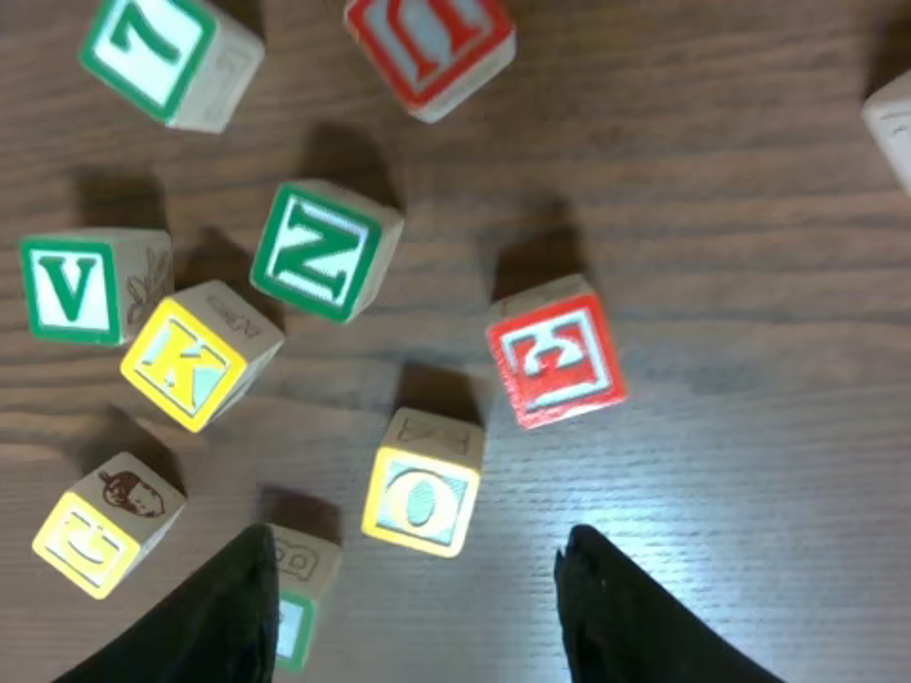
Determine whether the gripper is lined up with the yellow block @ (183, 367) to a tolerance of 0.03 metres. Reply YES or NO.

NO.

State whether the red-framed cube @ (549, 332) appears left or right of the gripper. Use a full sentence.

Measured against the claw, the red-framed cube @ (549, 332) lies right.

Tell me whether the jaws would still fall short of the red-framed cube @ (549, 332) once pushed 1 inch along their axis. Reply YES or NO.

YES.

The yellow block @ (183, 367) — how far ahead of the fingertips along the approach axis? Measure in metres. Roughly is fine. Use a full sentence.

Projected onto the approach axis, the distance from the fingertips to the yellow block @ (183, 367) comes to 0.08 metres.

